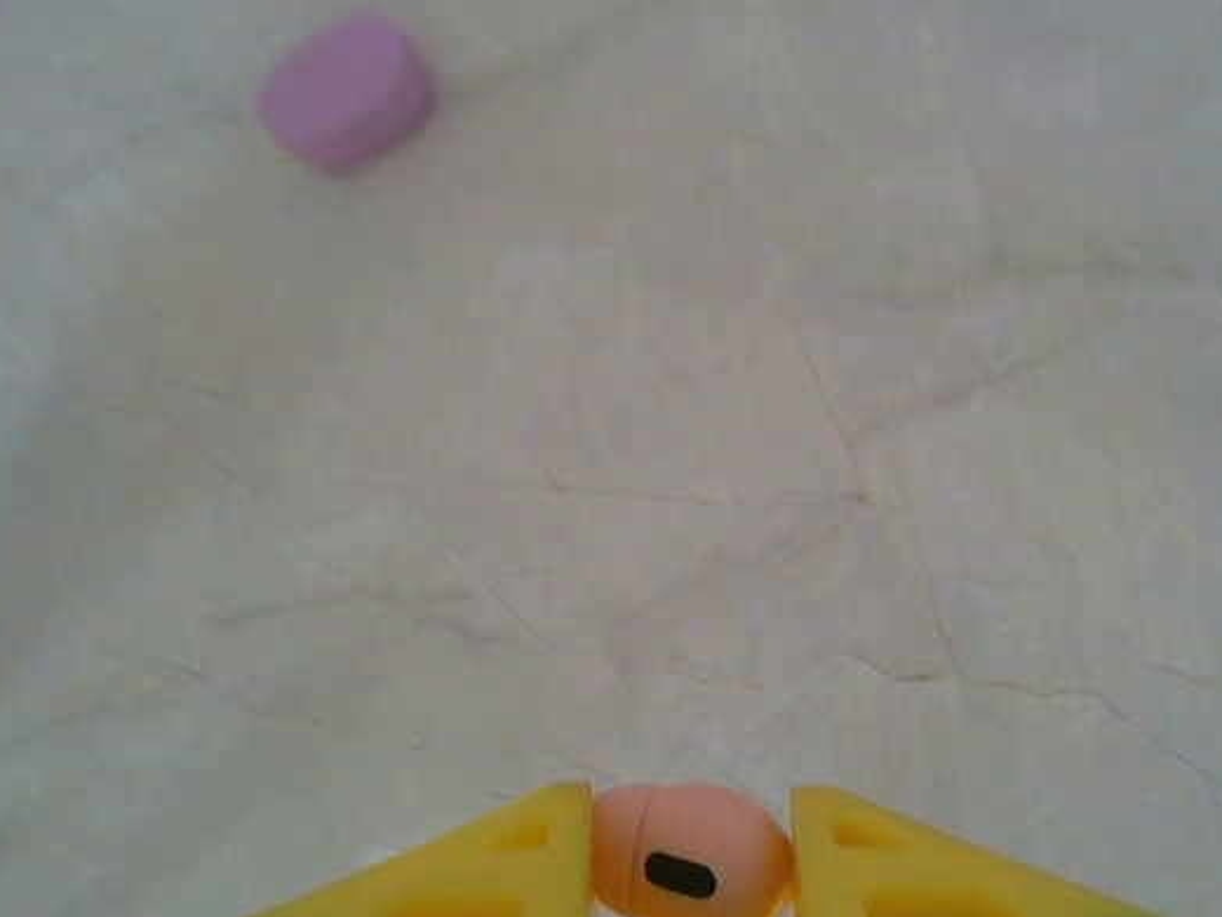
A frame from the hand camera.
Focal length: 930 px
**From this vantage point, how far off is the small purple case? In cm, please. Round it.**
31 cm

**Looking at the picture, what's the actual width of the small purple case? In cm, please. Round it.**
6 cm

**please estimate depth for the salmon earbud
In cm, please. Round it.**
8 cm

